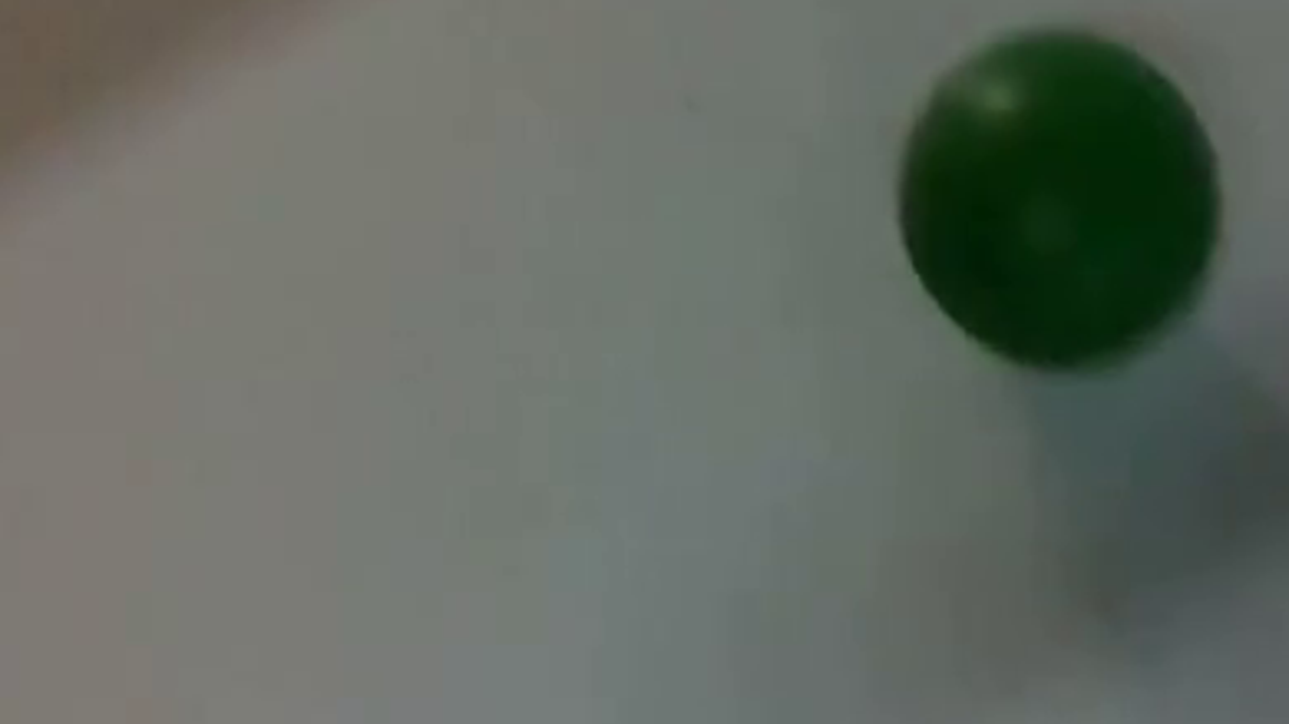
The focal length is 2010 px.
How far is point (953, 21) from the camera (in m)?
0.30
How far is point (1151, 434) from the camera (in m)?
0.30
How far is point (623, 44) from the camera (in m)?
0.30
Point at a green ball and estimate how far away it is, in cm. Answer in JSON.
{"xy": [1059, 170], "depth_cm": 24.6}
